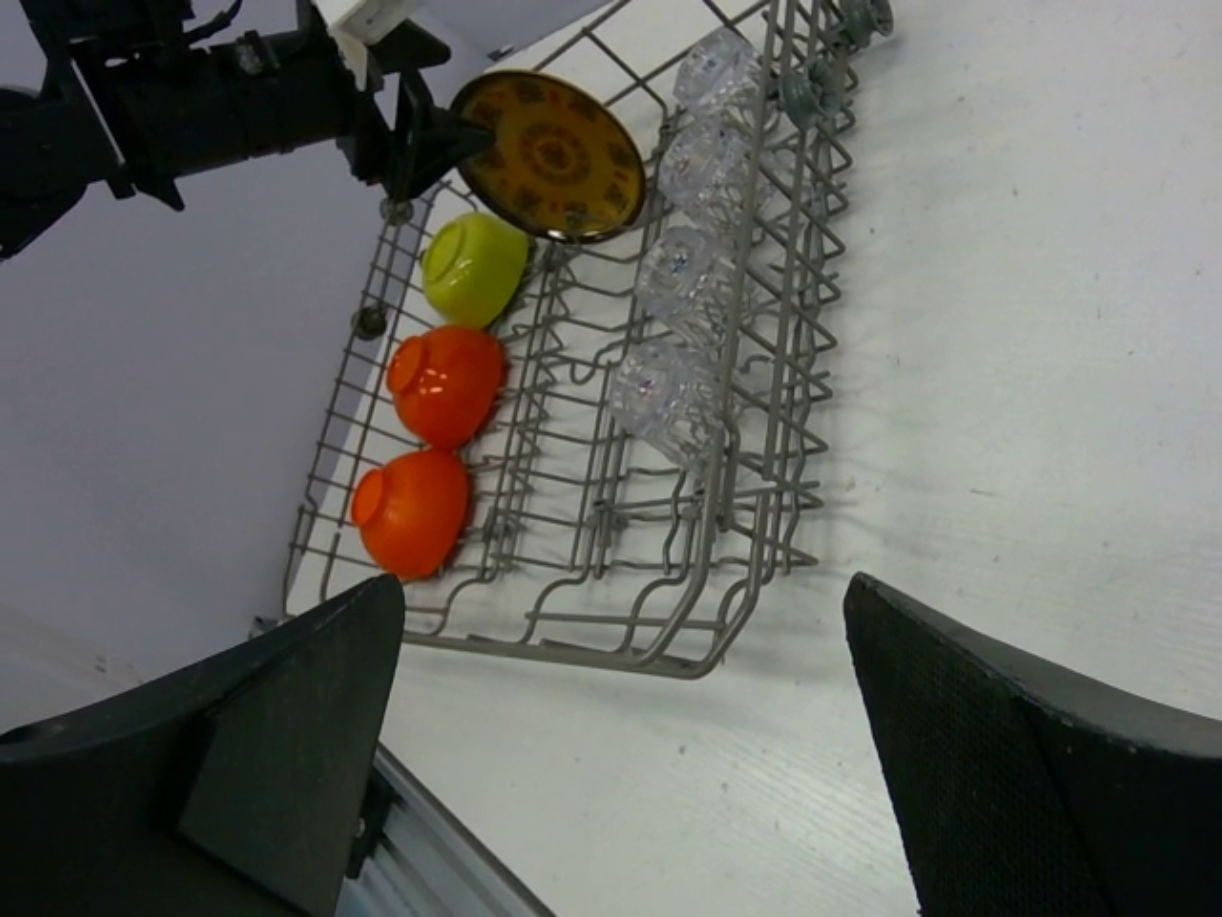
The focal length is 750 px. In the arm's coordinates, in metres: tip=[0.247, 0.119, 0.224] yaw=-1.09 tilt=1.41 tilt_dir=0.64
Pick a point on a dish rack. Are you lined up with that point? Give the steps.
Dish rack: pixel (600, 558)
Going straight down, the gripper lands at: (1013, 693)
Offset right in the image ≈ -0.219 m
Offset up in the image ≈ 0.108 m
Image right, in the arm's axes = (cos(yaw), sin(yaw)) = (cos(-1.09), sin(-1.09)) = (0.462, -0.887)
Image up, in the arm's axes = (-sin(yaw), cos(yaw)) = (0.887, 0.462)
Move = offset right · image right + offset up · image up = -0.219 · (0.462, -0.887) + 0.108 · (0.887, 0.462) = (-0.005, 0.244) m
Goal = tip + move = (0.247, 0.119) + (-0.005, 0.244) = (0.242, 0.363) m
Distance to move = √((-0.005)² + 0.244²) = 0.244 m
Lined up (within 0.02 m)? 0.244 ≥ 0.02, so no
